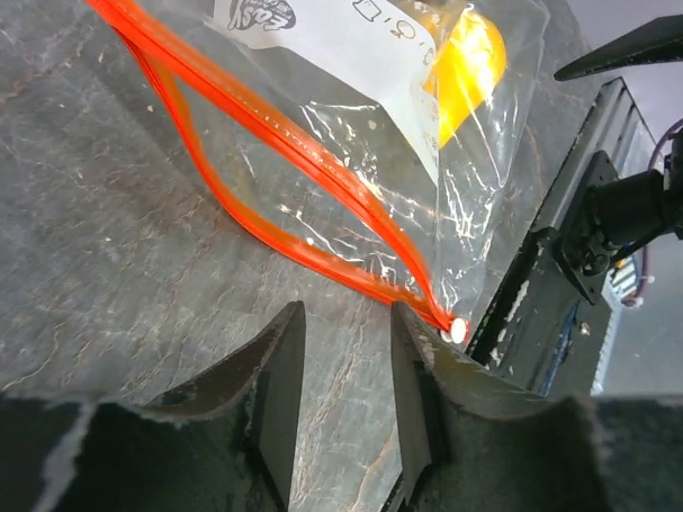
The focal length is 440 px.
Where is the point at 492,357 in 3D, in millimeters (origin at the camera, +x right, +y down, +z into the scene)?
(104, 70, 300)

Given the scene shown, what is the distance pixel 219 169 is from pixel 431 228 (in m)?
0.144

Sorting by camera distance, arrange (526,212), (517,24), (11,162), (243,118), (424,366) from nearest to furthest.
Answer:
1. (424,366)
2. (243,118)
3. (11,162)
4. (526,212)
5. (517,24)

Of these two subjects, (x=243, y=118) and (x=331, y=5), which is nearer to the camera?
(x=243, y=118)

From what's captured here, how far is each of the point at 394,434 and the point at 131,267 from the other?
0.156 meters

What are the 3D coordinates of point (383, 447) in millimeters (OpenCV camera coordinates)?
(22, 100, 229)

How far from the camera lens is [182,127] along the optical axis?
0.194 meters

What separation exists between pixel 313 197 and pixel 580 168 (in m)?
0.354

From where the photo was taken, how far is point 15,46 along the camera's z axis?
171 millimetres

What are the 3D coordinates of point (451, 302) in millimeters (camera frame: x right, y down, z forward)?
(73, 30, 287)

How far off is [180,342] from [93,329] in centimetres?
3.2

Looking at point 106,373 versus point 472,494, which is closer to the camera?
point 472,494

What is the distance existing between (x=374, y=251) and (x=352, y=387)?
7.8cm

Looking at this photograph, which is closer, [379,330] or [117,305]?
[117,305]

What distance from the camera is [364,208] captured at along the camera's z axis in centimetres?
16.1

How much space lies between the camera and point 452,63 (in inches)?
9.99

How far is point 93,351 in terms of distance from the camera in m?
0.163

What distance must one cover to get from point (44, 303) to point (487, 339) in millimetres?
257

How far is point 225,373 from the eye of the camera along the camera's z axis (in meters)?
0.090

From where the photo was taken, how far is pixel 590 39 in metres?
0.597

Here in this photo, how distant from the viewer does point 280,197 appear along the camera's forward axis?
0.747ft

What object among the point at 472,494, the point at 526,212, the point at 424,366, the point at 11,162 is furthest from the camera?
the point at 526,212

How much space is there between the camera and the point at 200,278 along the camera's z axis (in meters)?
0.193
